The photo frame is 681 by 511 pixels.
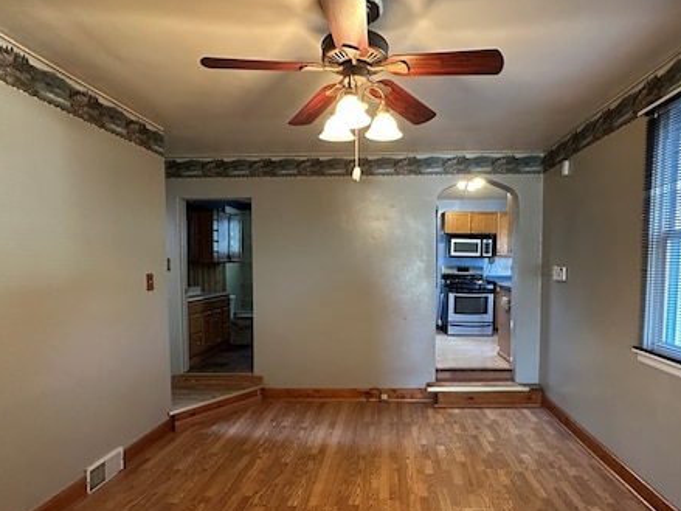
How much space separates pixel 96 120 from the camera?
2847mm

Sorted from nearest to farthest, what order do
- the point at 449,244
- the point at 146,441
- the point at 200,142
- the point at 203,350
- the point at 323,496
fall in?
the point at 323,496 < the point at 146,441 < the point at 200,142 < the point at 203,350 < the point at 449,244

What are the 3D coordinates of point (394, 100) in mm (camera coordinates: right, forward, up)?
(269, 2014, 730)

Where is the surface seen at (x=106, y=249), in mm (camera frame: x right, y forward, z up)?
(-1495, 2871, 26)

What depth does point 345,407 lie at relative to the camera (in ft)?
13.0

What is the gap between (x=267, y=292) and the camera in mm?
4319

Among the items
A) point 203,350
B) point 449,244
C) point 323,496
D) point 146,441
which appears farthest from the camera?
point 449,244

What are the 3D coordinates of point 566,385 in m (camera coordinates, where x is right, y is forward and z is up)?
(1.94, 3.30, -1.12)

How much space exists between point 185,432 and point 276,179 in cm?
246

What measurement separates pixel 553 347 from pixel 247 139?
131 inches

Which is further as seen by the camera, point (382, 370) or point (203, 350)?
point (203, 350)

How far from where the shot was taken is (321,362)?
13.9 feet

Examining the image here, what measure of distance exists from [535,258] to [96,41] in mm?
3762

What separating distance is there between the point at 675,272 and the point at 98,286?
3403 mm

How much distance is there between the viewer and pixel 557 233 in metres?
3.57

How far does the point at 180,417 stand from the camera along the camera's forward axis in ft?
11.7

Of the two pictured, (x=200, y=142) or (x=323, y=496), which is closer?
(x=323, y=496)

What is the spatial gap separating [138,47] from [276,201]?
2158mm

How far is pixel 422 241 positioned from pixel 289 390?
204cm

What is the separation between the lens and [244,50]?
87.2 inches

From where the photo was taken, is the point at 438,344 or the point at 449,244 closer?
the point at 438,344

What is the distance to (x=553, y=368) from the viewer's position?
362 cm

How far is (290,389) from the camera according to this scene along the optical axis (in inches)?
168
